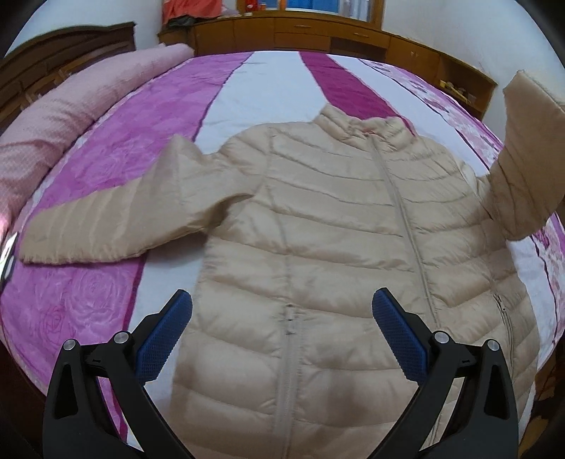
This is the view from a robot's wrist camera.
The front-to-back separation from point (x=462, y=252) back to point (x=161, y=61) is 55 centimeters.
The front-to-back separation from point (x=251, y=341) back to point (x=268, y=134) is 16 centimeters.
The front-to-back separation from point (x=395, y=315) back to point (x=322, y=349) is 7 centimeters.
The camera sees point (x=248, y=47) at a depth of 149 centimeters.
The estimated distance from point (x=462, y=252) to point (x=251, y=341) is 25 centimeters.
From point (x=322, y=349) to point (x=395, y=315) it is 9 centimeters.
